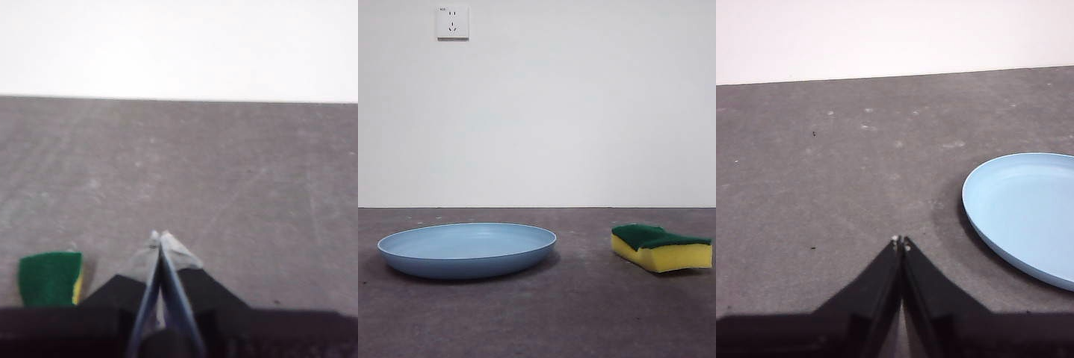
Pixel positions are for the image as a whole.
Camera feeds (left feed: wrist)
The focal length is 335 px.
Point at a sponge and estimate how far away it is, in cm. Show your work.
Position in the image: (50, 278)
Endpoints: (18, 279), (82, 279)
Span in pixels = 82 - 18 = 64 px
Real span ~ 6.5 cm
Distance from the camera = focal length * real span / span in pixels = 335 * 6.5 / 64 = 34.0 cm
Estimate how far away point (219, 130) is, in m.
0.672
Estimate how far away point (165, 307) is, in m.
0.118
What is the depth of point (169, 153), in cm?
60.3
